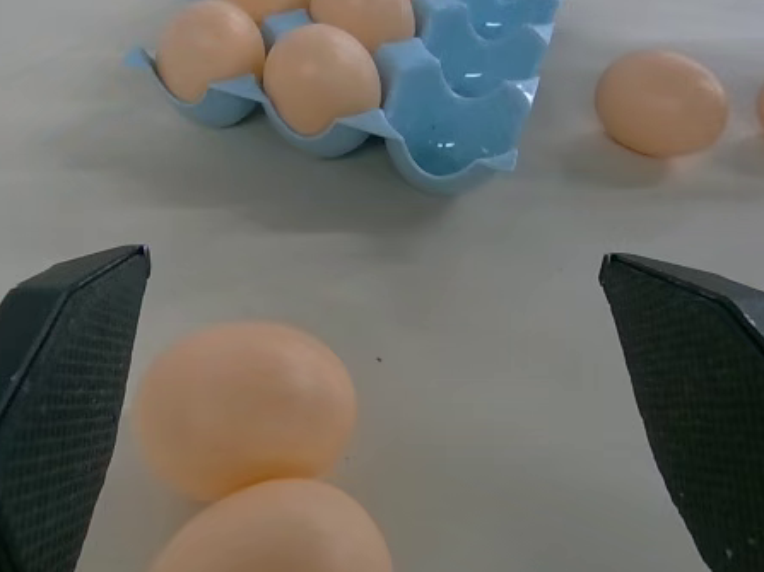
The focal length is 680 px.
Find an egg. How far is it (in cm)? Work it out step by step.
Pixel: (286, 559)
Edges: (158, 558), (390, 558)
Apparent size = 390 − 158 = 232 px
Actual size ≈ 4.2 cm
Depth = focal length × actual size ÷ apparent size = 680 × 4.2 ÷ 232 = 12.3 cm
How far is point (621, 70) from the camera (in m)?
0.261
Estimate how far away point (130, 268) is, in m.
0.096
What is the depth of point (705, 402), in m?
0.076
